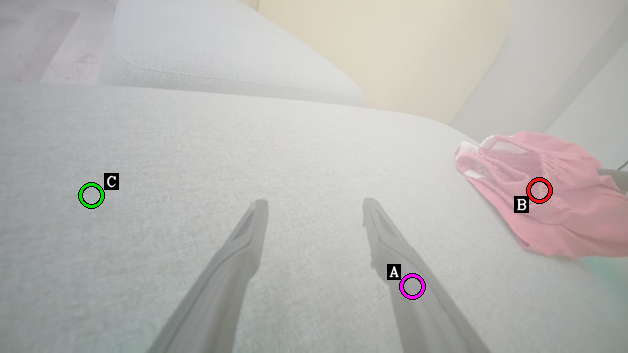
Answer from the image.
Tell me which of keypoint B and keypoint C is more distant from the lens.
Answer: Keypoint B.
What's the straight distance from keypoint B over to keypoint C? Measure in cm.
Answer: 32.5 centimetres.
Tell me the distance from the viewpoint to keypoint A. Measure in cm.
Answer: 6.7 centimetres.
